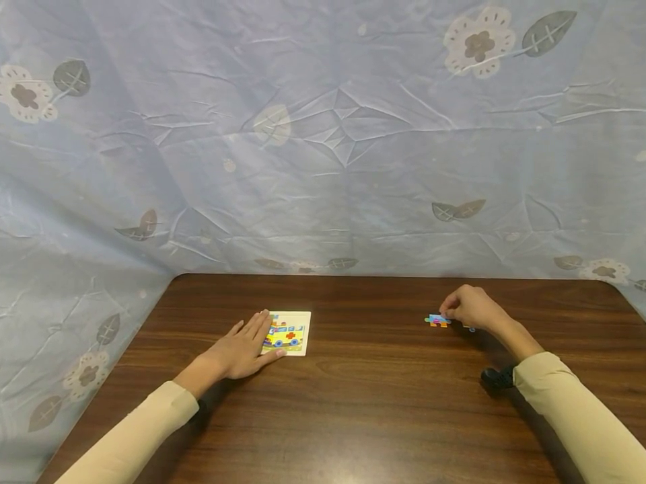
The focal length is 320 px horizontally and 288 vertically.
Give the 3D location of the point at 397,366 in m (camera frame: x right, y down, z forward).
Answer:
(0.133, 0.246, 0.581)

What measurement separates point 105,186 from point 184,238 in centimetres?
19.2

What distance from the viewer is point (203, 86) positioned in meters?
0.46

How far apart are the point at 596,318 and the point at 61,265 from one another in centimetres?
96.0

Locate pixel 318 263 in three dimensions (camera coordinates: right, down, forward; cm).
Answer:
(-0.9, 5.4, 73.6)

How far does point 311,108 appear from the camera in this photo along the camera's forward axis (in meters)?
0.46

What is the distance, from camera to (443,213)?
597 millimetres

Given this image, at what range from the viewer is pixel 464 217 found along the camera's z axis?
0.60m

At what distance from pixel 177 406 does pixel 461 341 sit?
1.611ft

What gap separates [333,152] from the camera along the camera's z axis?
1.678ft

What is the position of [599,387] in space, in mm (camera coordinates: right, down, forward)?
(444, 260, 528)

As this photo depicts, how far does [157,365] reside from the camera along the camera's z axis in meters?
0.61

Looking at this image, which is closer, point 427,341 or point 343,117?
point 343,117

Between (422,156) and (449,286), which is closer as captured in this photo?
(422,156)

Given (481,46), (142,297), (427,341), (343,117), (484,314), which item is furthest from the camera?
(142,297)

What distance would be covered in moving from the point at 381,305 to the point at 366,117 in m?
0.43

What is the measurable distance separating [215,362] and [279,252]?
280mm

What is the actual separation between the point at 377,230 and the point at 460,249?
182 millimetres

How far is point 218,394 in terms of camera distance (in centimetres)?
55.4

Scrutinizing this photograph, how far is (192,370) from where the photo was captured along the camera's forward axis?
0.49m

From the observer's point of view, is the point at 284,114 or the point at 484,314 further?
the point at 484,314

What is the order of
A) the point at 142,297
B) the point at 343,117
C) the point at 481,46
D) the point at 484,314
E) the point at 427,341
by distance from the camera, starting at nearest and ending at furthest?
1. the point at 481,46
2. the point at 343,117
3. the point at 484,314
4. the point at 427,341
5. the point at 142,297

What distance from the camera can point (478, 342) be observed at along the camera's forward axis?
61.0 centimetres
